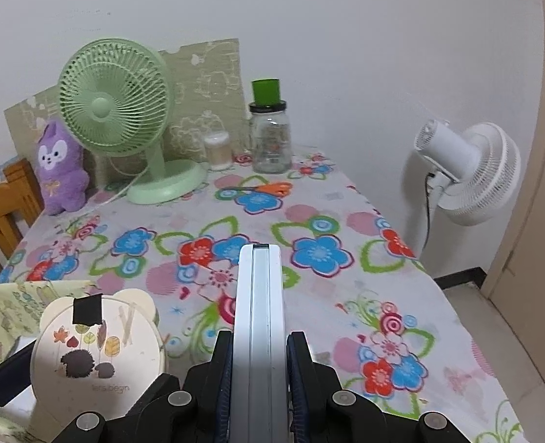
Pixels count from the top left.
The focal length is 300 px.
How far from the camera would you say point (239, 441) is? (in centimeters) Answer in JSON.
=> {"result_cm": 7.7}
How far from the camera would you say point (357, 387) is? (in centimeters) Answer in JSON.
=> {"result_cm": 22.8}
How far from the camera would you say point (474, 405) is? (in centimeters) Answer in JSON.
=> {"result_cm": 19.0}
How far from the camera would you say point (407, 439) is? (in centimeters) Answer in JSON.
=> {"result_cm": 5.8}
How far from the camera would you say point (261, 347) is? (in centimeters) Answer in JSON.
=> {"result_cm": 10.4}
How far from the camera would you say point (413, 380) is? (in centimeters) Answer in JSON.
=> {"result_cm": 22.5}
